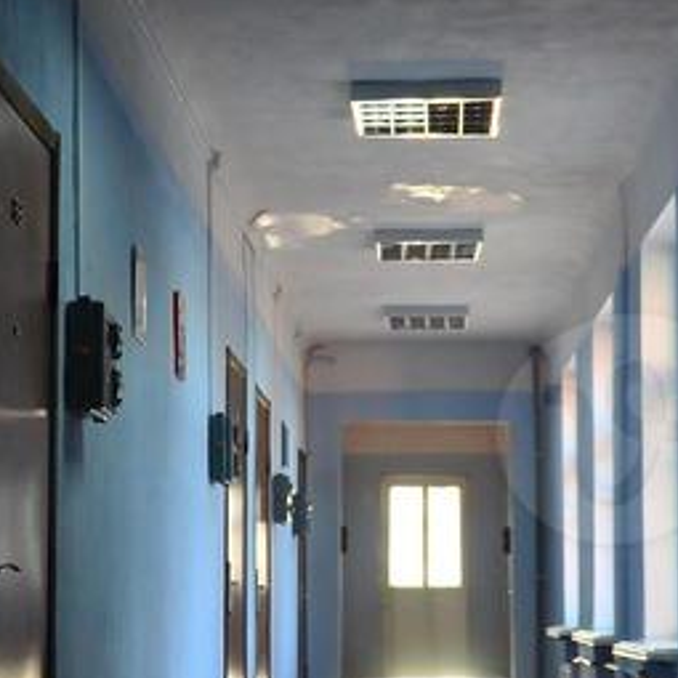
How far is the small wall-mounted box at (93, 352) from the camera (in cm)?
519.9
